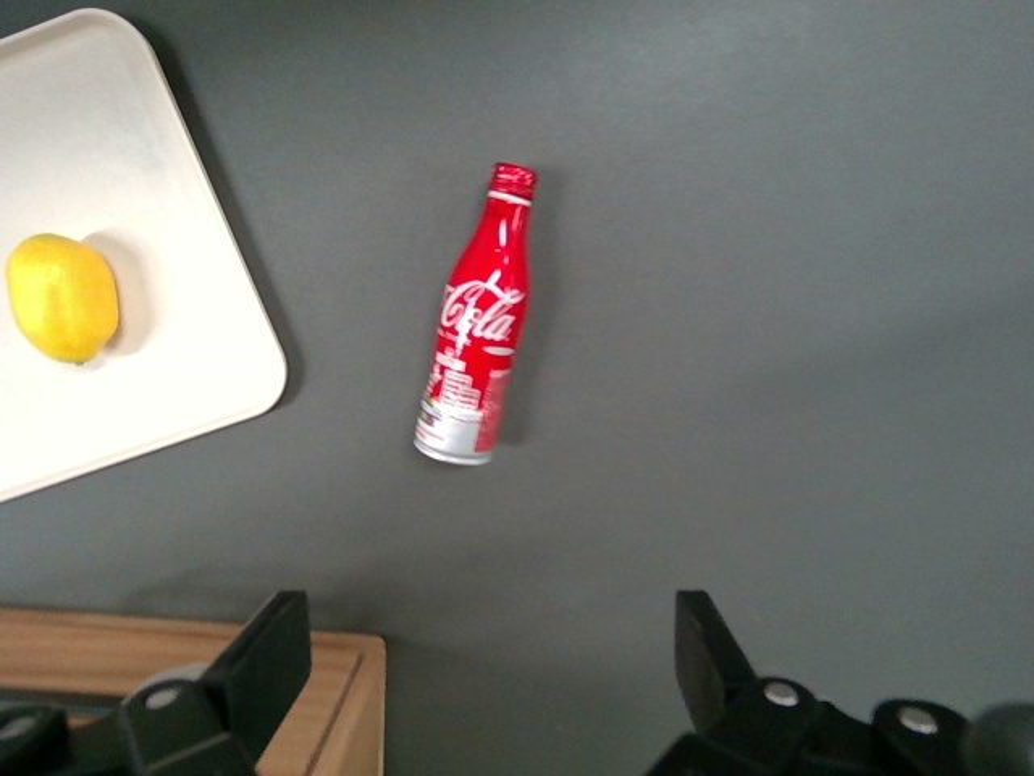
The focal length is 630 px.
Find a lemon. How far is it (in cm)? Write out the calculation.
Position in the image: (62, 291)
Edges: (63, 236), (63, 359)
Size in pixels = 359 - 236 = 123 px
True size: about 7.7 cm
Distance from the camera = focal length * true size / size in pixels = 630 * 7.7 / 123 = 39.4 cm
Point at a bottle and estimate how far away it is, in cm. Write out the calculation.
Position in the image: (487, 291)
Edges: (451, 461), (513, 165)
Size in pixels = sqrt((513 - 451)^2 + (461 - 165)^2) = 302 px
True size: about 18.4 cm
Distance from the camera = focal length * true size / size in pixels = 630 * 18.4 / 302 = 38.4 cm
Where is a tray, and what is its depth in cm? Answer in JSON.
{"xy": [102, 168], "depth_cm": 40.5}
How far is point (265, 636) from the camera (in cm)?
11.8
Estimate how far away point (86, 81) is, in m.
0.394
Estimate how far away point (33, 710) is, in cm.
9.4
